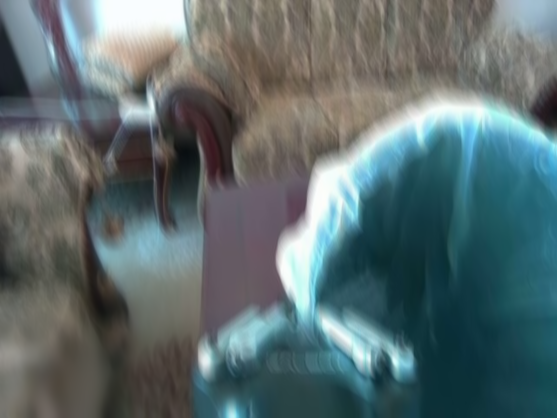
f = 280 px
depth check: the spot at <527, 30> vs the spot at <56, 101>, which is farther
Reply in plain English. Comparing the spot at <56, 101> and the spot at <527, 30>, the more distant object is the spot at <527, 30>.
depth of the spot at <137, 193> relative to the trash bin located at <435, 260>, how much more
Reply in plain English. Depth-wise, the spot at <137, 193> exceeds the trash bin located at <435, 260> by 154.7 cm.
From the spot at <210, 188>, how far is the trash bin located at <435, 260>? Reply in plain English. distance from the spot at <210, 188> to the trash bin located at <435, 260> is roughly 77.0 cm
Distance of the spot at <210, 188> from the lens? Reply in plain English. The camera is separated from the spot at <210, 188> by 93.2 cm.
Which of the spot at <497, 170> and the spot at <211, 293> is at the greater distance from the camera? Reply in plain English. Comparing the spot at <211, 293> and the spot at <497, 170>, the more distant object is the spot at <211, 293>.
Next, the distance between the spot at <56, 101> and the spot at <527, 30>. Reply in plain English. The distance of the spot at <56, 101> from the spot at <527, 30> is about 332.6 cm.
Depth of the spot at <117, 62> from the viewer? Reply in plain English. The distance between the lens and the spot at <117, 62> is 144.1 cm.
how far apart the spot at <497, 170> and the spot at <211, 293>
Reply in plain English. Straight-line distance, the spot at <497, 170> to the spot at <211, 293>: 56.5 cm.
